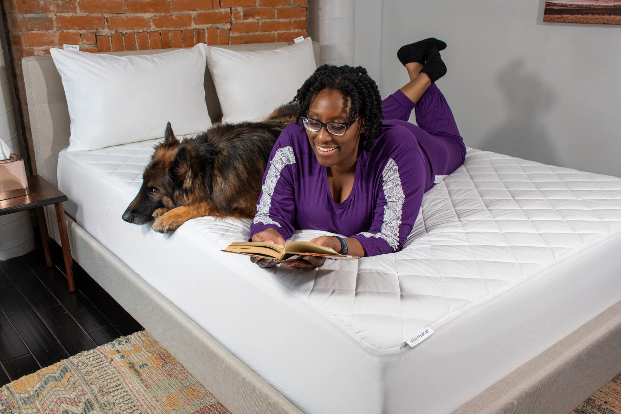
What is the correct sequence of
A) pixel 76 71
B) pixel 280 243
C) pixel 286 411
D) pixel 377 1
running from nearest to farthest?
1. pixel 286 411
2. pixel 280 243
3. pixel 76 71
4. pixel 377 1

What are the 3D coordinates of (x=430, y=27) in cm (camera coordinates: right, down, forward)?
(92, -138, 388)

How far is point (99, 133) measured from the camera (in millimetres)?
2560

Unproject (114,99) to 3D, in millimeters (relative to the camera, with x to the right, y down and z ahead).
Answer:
(-989, -546, 2567)

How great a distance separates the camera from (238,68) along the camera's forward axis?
2.96 meters

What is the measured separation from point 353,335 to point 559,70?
281cm

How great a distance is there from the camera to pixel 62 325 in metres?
2.20

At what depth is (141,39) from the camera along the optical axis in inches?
120

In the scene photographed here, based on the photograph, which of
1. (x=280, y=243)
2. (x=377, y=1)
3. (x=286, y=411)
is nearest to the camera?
(x=286, y=411)

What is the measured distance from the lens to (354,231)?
1.73 m

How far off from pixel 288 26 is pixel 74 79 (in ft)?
5.40

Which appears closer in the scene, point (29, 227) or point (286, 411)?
point (286, 411)

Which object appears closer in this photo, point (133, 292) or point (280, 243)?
point (280, 243)

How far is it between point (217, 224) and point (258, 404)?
2.02 ft

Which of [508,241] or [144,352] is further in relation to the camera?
[144,352]

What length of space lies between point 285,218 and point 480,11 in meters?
2.63

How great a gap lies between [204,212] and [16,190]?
3.57 feet

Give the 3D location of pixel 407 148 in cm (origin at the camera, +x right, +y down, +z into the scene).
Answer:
(31, -19, 164)

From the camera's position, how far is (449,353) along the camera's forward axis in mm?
1196

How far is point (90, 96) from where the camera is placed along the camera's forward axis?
99.9 inches

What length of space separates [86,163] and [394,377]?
1.88m

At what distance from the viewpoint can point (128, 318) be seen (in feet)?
7.38

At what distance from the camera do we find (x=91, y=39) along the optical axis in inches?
112
